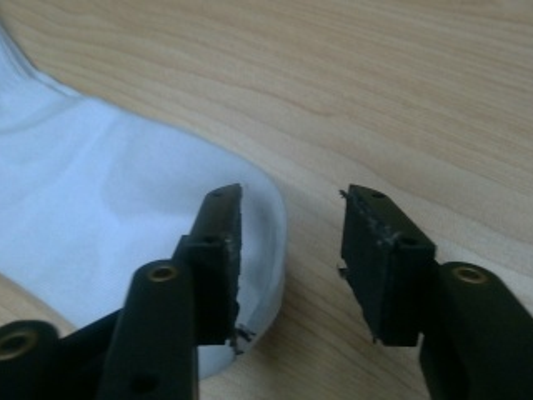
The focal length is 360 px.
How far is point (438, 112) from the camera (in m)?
0.156
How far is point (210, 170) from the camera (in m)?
0.156
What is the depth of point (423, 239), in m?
0.075
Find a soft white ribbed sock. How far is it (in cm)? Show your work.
Position in the image: (59, 185)
Opposite edges: (16, 282), (119, 109)
Span in the image = sqrt((119 - 16)^2 + (282 - 109)^2) = 201 px
True span: about 8.9 cm
Depth = focal length * true span / span in the image = 360 * 8.9 / 201 = 15.9 cm
